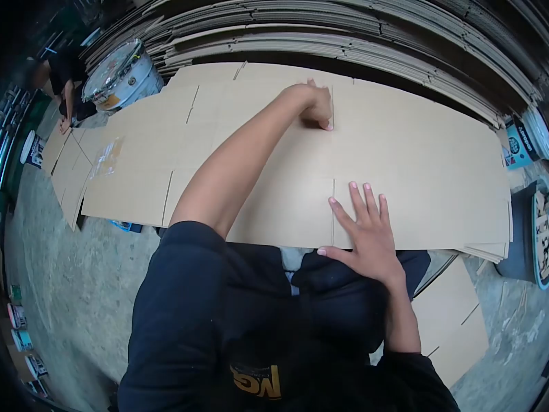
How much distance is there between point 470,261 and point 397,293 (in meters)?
0.611

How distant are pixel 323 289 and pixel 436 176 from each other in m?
0.374

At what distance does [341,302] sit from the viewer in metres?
0.423

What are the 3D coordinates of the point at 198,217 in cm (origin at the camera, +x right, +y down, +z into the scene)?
(-8.0, 1.1, 21.0)

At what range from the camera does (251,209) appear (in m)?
0.401

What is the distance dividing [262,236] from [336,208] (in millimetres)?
142

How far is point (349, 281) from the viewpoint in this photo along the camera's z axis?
0.439 metres

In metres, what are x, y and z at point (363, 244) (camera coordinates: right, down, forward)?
(0.146, 0.064, 0.323)

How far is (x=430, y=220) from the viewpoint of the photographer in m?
0.395

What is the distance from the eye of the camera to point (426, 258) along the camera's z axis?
43.7 centimetres

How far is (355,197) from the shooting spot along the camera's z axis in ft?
1.203

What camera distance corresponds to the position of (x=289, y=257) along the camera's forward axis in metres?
0.626

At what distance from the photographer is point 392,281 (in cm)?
29.0

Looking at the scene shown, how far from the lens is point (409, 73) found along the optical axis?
0.415 m

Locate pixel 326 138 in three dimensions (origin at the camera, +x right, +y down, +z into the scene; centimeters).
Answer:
(10.5, -13.9, 40.9)
